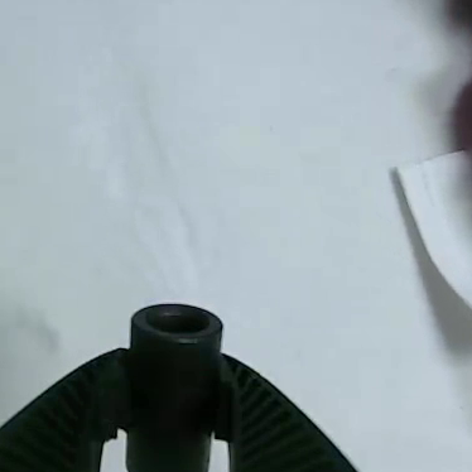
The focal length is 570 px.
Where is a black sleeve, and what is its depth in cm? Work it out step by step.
Pixel: (173, 388)
Opposite edges: (132, 396), (220, 400)
Apparent size = √((220 − 132)² + (400 − 396)²) = 88 px
Physical size ≈ 2.1 cm
Distance from the camera = focal length × physical size ÷ apparent size = 570 × 2.1 ÷ 88 = 13.6 cm
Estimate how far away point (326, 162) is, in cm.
26.2
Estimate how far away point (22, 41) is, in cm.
26.9
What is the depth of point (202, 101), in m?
0.266
